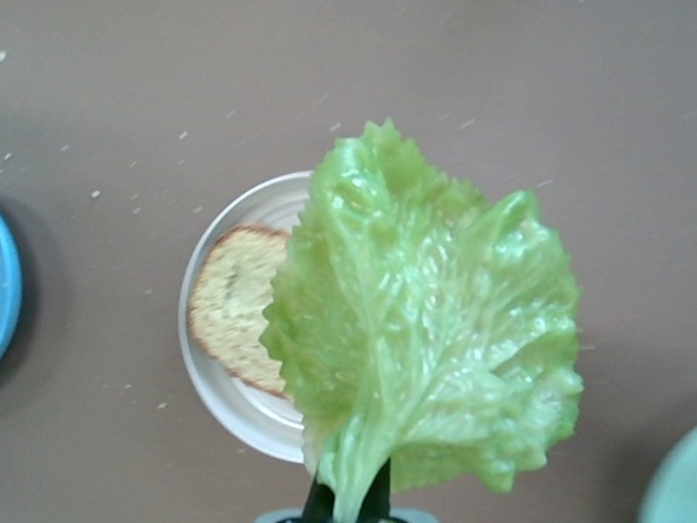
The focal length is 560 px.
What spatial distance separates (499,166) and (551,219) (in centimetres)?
5.0

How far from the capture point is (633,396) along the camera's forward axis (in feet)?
1.068

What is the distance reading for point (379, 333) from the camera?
0.462 ft

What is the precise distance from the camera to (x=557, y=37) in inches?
14.22

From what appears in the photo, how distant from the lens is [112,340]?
0.463 metres

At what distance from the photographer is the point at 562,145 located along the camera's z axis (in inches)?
13.96

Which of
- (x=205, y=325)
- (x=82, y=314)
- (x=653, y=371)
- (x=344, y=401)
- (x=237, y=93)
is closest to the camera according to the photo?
(x=344, y=401)

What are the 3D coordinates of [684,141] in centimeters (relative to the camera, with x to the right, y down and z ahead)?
(20.8, -7.5, 33.0)

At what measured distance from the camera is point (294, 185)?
0.392 metres

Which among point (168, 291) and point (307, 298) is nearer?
point (307, 298)

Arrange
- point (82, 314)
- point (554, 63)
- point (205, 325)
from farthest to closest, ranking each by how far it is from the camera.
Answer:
1. point (82, 314)
2. point (205, 325)
3. point (554, 63)

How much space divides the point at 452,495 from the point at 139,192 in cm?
33.4

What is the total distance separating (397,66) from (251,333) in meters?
0.214

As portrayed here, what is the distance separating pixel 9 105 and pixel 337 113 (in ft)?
1.021

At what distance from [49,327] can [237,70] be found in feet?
0.874

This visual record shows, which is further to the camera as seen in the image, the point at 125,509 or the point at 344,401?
the point at 125,509

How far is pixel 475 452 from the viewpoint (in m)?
0.141

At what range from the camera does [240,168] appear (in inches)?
17.07

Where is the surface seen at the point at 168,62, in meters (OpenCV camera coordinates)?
(-0.143, -0.159, 0.464)

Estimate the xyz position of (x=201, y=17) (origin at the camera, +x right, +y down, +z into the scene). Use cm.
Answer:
(-11.5, -19.2, 45.6)

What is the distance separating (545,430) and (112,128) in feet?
1.453

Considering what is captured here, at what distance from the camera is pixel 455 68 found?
0.383 meters

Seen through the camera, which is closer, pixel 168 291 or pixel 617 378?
pixel 617 378
